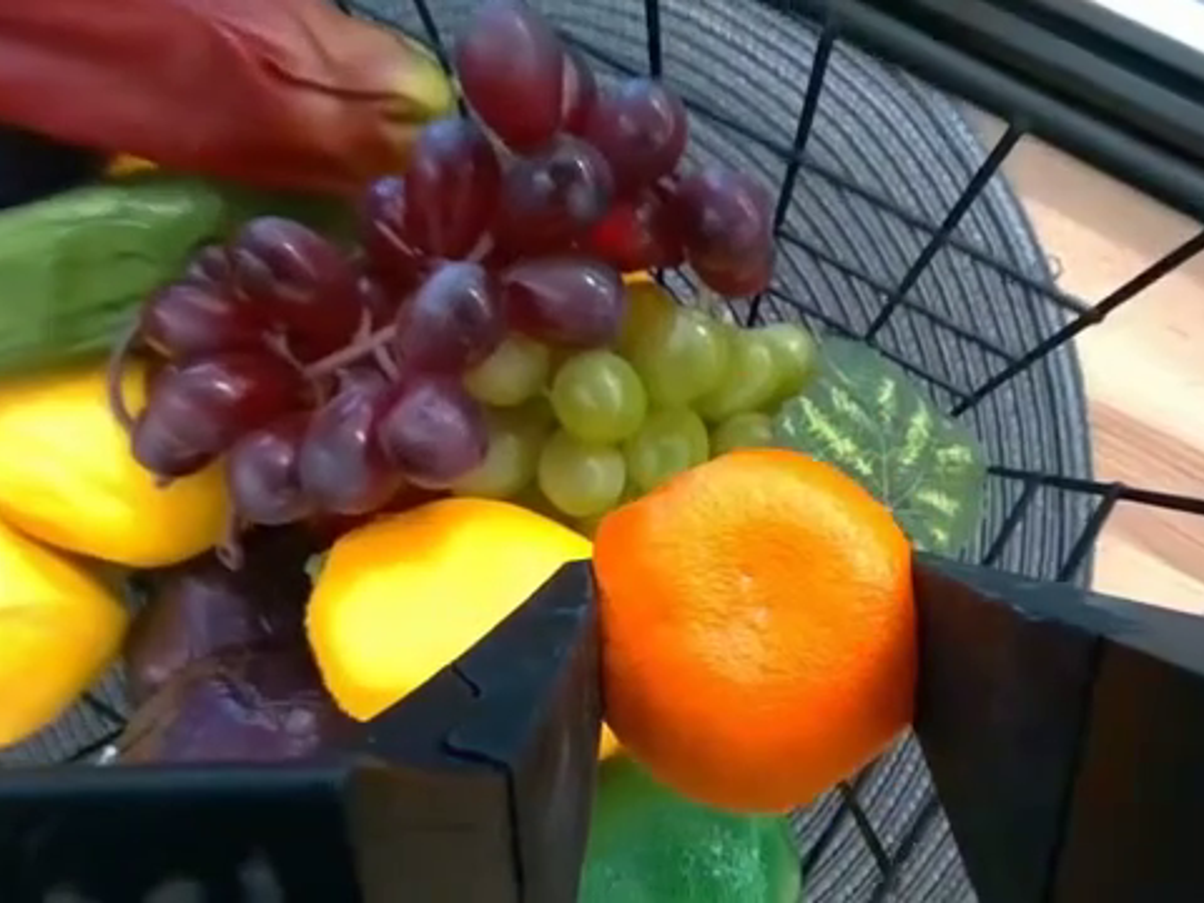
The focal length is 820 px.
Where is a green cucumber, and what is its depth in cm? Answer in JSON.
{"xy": [23, 277], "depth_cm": 15.8}
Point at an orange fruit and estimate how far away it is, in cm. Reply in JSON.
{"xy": [756, 623], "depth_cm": 9.1}
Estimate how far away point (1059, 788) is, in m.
0.066
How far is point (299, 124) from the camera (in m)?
0.164
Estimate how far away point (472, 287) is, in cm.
13.2
